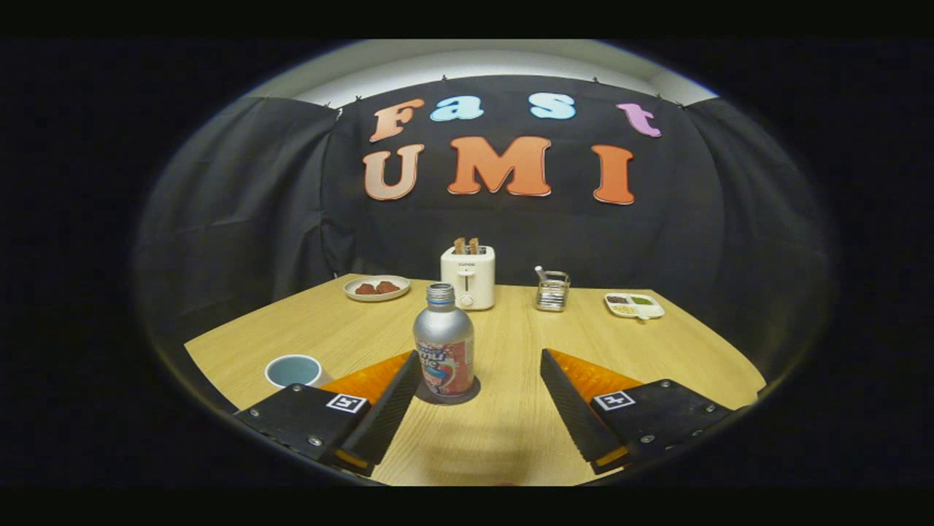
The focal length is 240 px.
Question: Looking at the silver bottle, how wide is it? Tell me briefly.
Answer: Close to 6.6 cm.

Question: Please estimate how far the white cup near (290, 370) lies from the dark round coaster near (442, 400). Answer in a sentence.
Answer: That's roughly 20.9 cm.

